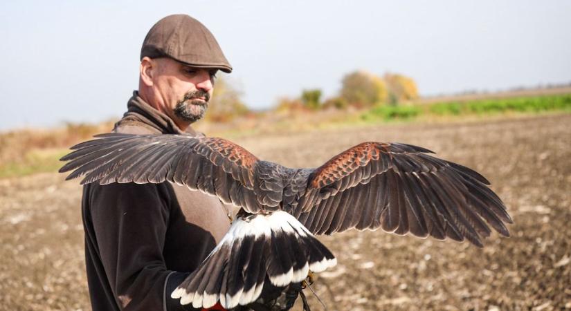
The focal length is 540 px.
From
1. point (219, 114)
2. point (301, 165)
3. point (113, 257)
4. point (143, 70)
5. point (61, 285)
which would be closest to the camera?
point (113, 257)

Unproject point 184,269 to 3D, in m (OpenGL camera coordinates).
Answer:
(-0.50, -0.57, -2.70)

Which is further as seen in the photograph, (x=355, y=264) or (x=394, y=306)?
(x=355, y=264)

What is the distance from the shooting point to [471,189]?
277 cm

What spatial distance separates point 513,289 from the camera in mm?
6566

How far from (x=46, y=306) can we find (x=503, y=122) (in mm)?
34533

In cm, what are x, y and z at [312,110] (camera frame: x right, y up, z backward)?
(340, 571, -6831)

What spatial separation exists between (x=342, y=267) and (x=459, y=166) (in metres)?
5.17

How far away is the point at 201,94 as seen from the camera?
3.04m

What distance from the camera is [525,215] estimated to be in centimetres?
975

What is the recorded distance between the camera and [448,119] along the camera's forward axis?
148ft

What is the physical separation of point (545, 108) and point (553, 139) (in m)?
35.6

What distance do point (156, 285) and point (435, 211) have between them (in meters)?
1.38

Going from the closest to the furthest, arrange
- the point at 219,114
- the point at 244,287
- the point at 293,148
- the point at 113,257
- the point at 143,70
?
the point at 244,287
the point at 113,257
the point at 143,70
the point at 293,148
the point at 219,114

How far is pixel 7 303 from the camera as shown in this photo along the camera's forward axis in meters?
7.12

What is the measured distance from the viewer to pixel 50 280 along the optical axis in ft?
26.2

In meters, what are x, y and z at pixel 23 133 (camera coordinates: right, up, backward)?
(-12.31, 1.02, -25.45)

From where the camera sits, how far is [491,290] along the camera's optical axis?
6633mm

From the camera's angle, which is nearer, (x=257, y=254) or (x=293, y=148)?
(x=257, y=254)

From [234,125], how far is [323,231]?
43218 millimetres

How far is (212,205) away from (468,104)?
61169 mm

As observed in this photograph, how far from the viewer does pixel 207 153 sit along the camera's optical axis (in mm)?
2469
